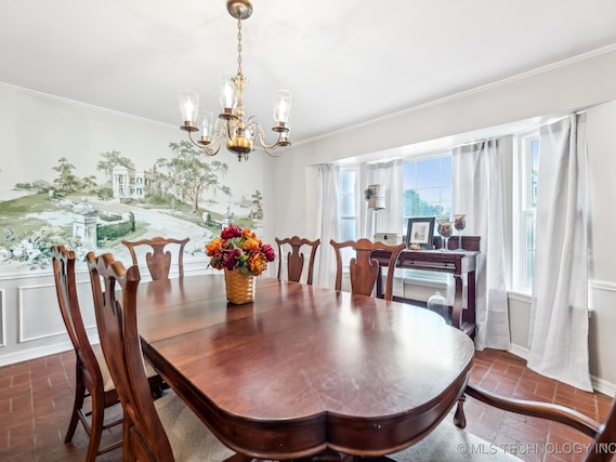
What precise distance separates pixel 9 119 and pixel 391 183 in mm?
4033

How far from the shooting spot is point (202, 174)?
3919 mm

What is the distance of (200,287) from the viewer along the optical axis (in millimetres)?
2173

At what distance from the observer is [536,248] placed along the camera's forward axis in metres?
2.57

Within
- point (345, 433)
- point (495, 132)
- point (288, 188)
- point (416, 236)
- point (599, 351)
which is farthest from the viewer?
point (288, 188)

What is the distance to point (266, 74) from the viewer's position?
241 cm

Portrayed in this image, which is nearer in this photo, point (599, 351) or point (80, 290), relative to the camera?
point (599, 351)

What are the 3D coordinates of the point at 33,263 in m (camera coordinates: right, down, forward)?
(-2.66, 0.31, 2.77)

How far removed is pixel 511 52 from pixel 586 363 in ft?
7.86

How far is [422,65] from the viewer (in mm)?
2303

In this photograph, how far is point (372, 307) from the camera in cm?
163

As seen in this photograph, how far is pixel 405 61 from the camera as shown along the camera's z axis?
2240mm

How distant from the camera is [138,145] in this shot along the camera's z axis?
11.1ft

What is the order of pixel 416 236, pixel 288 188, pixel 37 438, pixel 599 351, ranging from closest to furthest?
pixel 37 438 → pixel 599 351 → pixel 416 236 → pixel 288 188

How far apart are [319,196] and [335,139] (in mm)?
823

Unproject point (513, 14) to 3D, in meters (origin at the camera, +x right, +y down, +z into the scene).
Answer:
(1.25, -1.31, 1.75)

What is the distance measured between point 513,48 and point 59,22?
10.1 ft

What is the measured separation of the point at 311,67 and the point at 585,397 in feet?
10.5

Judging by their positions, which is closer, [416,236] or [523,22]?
[523,22]

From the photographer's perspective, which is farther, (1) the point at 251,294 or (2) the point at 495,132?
(2) the point at 495,132

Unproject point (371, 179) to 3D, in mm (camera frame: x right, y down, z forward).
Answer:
(873, -712, 3940)

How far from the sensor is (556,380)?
230 centimetres

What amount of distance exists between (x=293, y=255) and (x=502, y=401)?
185 centimetres
